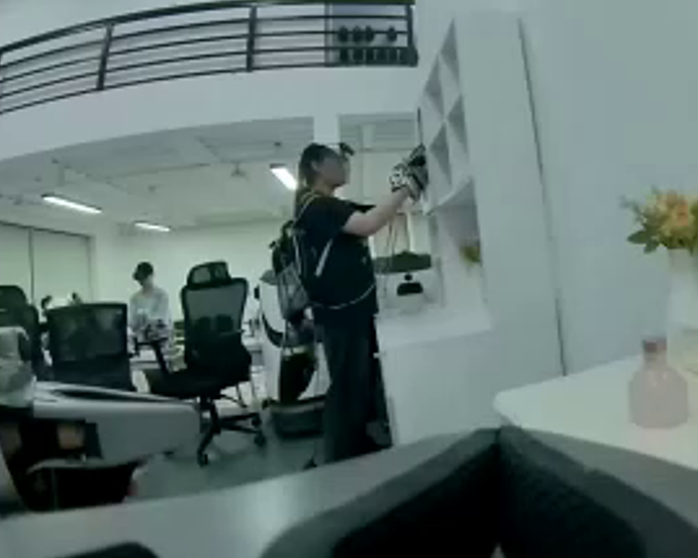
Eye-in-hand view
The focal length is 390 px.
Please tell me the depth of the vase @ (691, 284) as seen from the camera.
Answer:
1.6 feet.
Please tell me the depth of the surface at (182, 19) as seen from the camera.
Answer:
11.6 feet.
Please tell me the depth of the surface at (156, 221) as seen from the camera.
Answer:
15.2 feet.
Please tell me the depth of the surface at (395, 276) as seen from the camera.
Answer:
8.2 feet.
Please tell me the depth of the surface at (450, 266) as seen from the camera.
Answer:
6.1 feet.
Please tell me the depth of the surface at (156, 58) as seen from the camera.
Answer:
11.6 feet.
